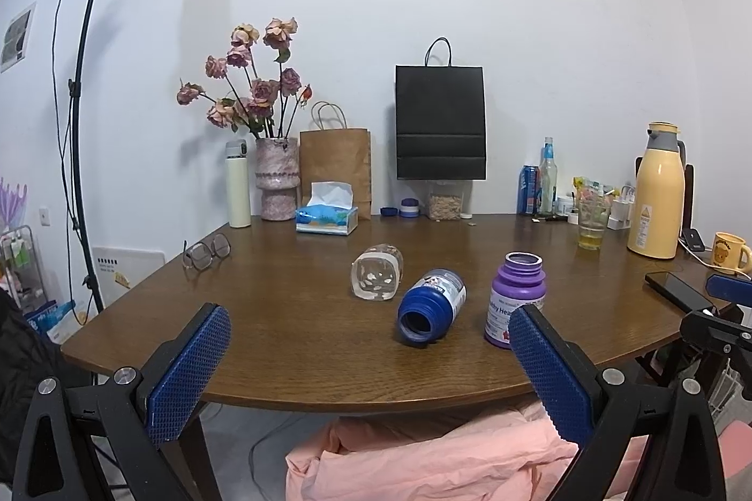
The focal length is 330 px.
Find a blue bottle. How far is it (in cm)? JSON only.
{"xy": [431, 305], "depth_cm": 33.5}
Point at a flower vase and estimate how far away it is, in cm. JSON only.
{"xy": [277, 162], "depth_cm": 89.9}
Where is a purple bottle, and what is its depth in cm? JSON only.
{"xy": [518, 286], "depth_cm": 31.6}
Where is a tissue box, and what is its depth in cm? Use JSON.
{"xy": [312, 218], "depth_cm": 79.9}
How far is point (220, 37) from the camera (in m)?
0.930
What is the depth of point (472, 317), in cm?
40.4
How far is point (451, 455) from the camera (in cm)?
23.7
